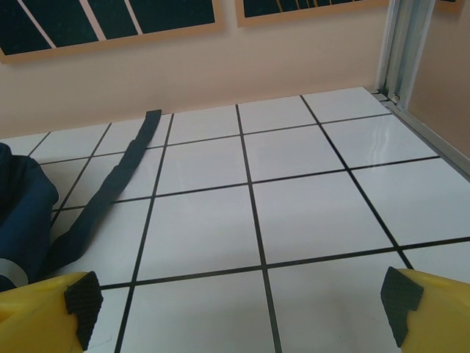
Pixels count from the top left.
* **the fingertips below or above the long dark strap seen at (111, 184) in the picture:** below
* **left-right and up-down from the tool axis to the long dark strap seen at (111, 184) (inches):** 5.4 left, 2.9 down
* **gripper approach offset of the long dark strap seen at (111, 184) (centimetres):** 21.0
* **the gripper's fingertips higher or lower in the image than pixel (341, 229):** lower
